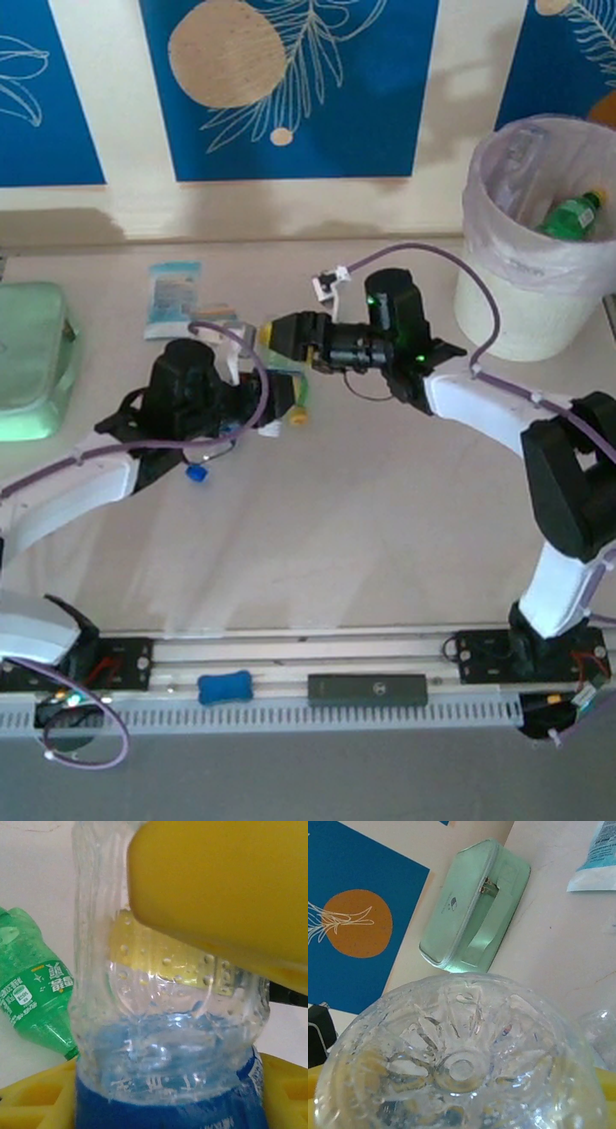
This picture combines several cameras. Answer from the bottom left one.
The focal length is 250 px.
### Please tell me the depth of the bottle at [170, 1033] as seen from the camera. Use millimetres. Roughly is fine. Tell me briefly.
It's 60 millimetres away.

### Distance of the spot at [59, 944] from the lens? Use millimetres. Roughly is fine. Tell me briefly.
I'd say 291 millimetres.

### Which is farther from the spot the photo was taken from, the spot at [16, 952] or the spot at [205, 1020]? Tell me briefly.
The spot at [16, 952] is farther.

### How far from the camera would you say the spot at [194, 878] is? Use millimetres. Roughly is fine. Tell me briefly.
The depth is 35 millimetres.

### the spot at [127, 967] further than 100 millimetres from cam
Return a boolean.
False

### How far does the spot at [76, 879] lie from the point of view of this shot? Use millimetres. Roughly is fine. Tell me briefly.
About 349 millimetres.

